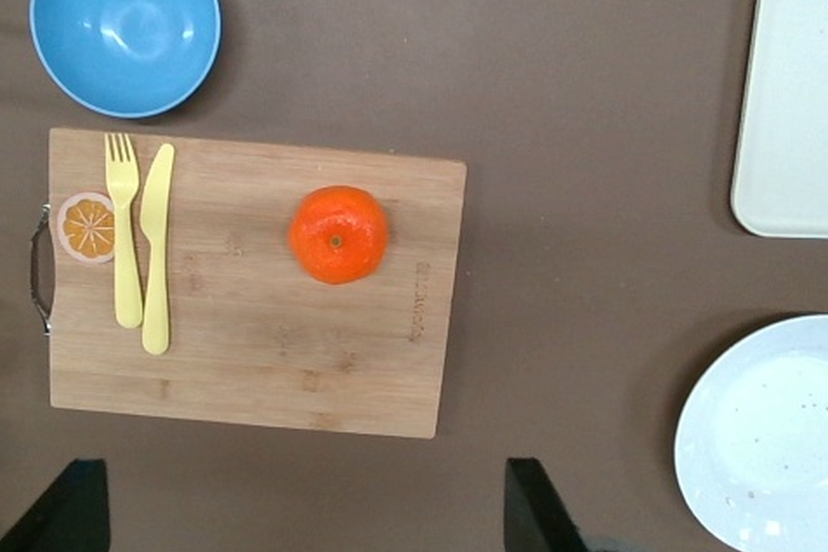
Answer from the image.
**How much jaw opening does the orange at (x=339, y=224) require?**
Around 7.2 cm.

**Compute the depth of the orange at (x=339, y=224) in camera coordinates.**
Around 48.2 cm.

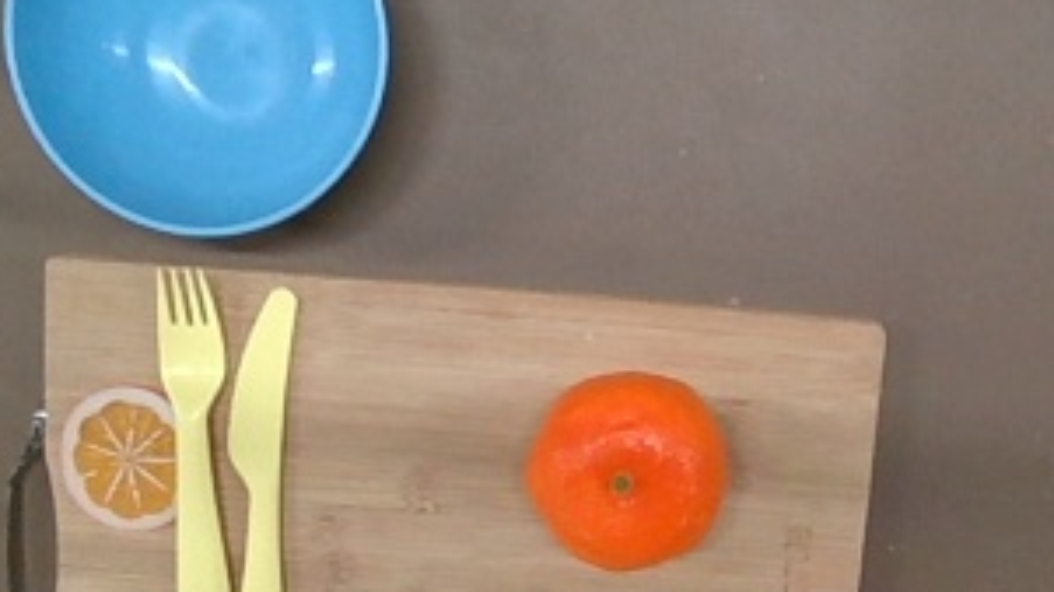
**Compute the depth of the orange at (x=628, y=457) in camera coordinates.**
Around 48.3 cm.

